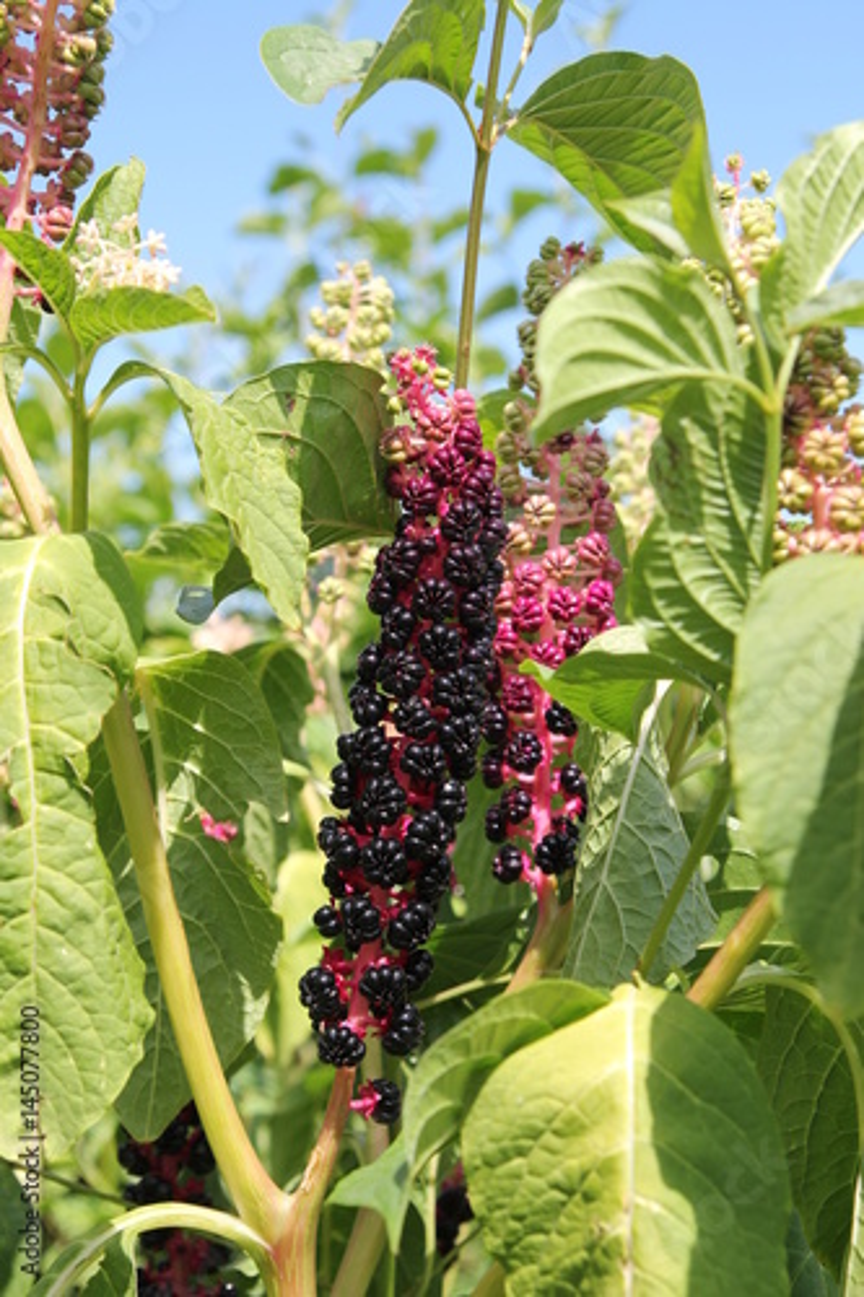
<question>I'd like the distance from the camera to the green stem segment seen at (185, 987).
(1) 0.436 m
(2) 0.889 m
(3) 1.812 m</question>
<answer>(1) 0.436 m</answer>
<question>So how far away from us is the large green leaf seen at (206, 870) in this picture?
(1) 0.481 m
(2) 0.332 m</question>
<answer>(1) 0.481 m</answer>
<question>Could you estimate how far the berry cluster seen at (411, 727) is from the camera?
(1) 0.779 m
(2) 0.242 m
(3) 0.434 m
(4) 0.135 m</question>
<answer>(3) 0.434 m</answer>
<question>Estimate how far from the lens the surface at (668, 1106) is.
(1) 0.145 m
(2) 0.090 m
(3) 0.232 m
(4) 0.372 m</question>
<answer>(4) 0.372 m</answer>
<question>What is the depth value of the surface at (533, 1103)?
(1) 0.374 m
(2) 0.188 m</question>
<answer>(1) 0.374 m</answer>
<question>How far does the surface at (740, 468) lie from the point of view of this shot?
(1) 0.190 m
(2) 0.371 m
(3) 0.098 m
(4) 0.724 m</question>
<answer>(2) 0.371 m</answer>
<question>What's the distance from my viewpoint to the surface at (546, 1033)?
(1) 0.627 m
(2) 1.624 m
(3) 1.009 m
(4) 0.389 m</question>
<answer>(4) 0.389 m</answer>
